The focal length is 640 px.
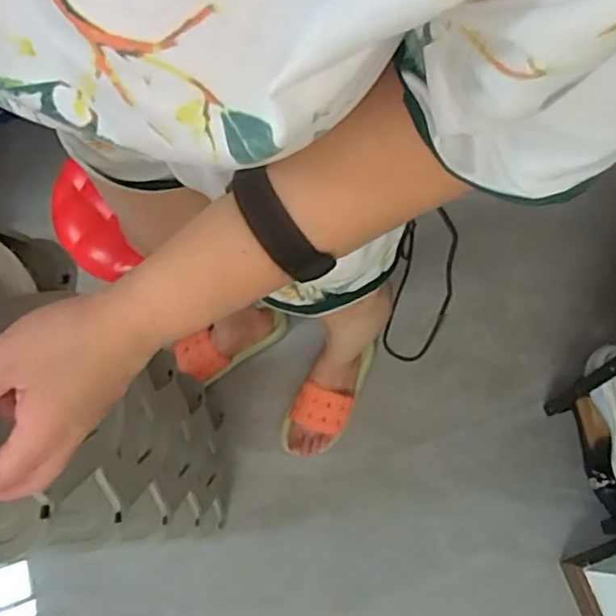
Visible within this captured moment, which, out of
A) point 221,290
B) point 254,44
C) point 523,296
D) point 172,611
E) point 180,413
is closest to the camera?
point 254,44

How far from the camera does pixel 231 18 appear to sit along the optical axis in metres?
0.190

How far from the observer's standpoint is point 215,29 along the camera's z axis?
0.194m

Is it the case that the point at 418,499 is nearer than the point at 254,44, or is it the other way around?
the point at 254,44

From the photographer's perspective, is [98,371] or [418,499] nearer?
[98,371]

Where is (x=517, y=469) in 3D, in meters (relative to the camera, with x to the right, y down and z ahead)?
(0.375, 0.285, 1.120)

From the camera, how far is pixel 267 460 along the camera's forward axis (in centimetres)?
117.7

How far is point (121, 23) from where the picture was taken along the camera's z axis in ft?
0.637

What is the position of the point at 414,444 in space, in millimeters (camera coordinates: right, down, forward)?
(199, 248, 1168)

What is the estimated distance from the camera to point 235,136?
0.221m

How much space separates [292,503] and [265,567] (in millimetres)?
110

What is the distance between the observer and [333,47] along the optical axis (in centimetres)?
16.7

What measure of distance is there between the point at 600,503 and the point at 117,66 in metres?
1.090

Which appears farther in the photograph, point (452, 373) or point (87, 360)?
point (452, 373)

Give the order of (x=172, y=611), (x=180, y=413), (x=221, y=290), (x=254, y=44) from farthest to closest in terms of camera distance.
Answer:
(x=172, y=611), (x=180, y=413), (x=221, y=290), (x=254, y=44)

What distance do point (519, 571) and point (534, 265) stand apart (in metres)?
0.580

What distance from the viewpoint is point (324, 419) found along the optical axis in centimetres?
114.2

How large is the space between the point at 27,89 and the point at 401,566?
1.030 meters

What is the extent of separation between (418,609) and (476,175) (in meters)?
0.975

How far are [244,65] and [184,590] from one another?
108.0 centimetres

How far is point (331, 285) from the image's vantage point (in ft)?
1.900

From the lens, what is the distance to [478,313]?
4.076 ft

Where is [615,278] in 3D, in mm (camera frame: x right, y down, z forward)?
(624, -61, 1239)
